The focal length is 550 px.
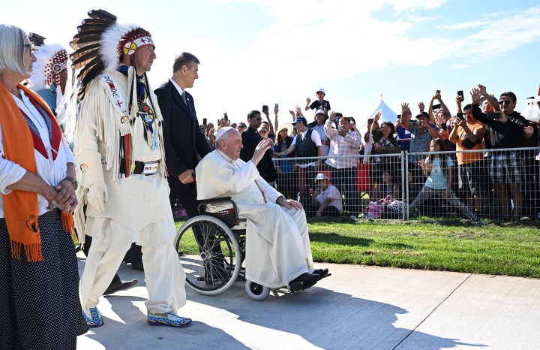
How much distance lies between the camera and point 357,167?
10.9 m

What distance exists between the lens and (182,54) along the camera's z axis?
5.71 metres

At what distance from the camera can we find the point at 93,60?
13.7 ft

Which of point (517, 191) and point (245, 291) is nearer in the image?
point (245, 291)

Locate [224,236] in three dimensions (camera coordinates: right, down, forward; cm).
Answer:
(-43, 59, 524)

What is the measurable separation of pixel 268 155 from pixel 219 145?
13.3ft

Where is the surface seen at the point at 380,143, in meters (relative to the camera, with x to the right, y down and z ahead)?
(2.27, -0.66, 11.27)

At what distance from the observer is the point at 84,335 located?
13.5 feet

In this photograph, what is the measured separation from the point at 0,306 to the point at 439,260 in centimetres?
468

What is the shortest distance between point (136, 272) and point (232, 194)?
1.78m

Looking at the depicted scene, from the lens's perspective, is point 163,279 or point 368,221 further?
point 368,221

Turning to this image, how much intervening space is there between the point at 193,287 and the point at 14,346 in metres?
2.50

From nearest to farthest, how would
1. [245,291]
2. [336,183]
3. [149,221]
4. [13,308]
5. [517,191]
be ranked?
[13,308]
[149,221]
[245,291]
[517,191]
[336,183]

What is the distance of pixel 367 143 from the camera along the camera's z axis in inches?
466

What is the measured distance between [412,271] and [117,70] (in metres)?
3.71

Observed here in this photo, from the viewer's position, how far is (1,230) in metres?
2.91

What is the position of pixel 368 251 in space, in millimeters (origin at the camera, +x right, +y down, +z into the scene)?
(1222, 953, 6789)

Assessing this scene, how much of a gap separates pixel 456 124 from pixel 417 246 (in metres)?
3.81

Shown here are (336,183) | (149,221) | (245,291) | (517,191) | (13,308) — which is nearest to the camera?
(13,308)

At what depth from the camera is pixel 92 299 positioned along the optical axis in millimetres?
4266

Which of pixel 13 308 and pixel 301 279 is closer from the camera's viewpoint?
pixel 13 308

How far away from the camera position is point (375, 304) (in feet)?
15.6

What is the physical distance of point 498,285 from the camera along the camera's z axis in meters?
5.20
